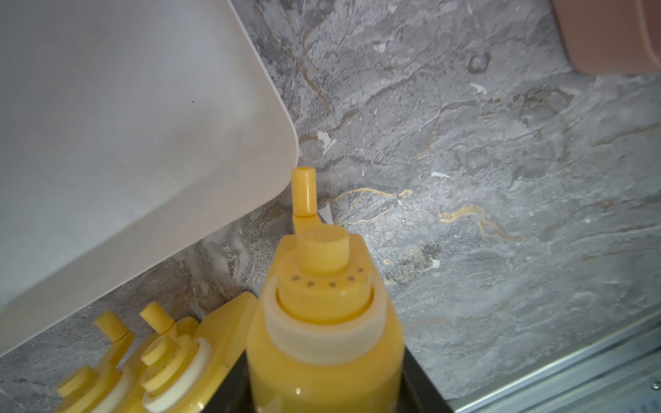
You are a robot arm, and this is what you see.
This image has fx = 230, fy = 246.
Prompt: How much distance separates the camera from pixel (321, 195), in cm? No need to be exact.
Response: 16 cm

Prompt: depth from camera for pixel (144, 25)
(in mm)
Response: 127 mm

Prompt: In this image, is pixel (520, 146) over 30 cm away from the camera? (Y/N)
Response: N

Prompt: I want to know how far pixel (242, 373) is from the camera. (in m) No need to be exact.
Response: 0.07 m

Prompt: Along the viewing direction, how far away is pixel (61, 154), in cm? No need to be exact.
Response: 15 cm

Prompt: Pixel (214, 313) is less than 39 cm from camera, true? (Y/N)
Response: Y

